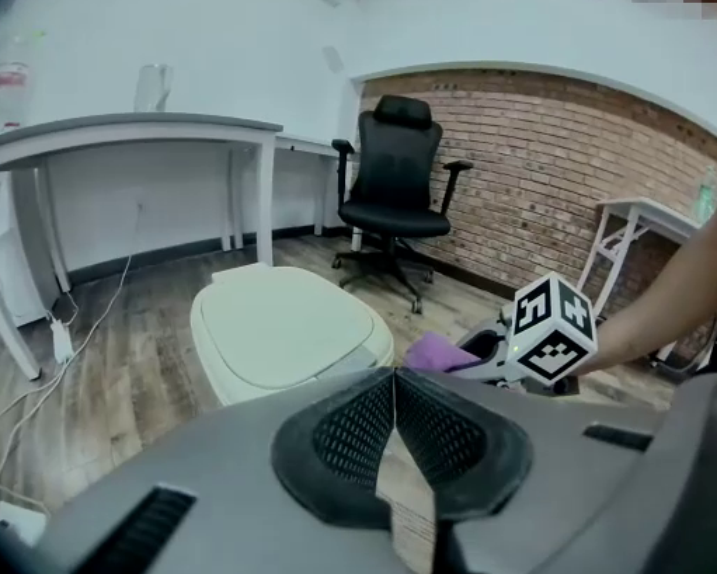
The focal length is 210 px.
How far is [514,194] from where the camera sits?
96.2 centimetres

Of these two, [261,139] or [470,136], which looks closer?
[261,139]

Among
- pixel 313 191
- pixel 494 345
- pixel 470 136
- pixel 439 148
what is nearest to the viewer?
pixel 494 345

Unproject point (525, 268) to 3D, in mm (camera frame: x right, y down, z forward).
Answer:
(1004, -93, 1048)

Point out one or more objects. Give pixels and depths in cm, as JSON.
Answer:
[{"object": "black office chair", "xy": [399, 187], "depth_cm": 113.3}]

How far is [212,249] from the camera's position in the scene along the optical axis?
1.358 metres

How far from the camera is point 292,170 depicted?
1.517 metres

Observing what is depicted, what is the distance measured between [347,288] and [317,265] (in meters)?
0.323

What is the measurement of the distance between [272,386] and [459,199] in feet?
4.618

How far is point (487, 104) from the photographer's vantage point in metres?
0.859

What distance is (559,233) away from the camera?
33.55 inches

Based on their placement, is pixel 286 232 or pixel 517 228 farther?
pixel 286 232

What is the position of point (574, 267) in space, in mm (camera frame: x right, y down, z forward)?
(1214, -82, 839)

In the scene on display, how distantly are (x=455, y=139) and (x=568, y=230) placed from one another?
901 millimetres

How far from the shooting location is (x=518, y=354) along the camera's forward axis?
15.9cm

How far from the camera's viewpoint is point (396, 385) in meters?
0.104

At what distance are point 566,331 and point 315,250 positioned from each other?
5.183 ft

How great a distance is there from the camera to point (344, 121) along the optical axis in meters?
1.492
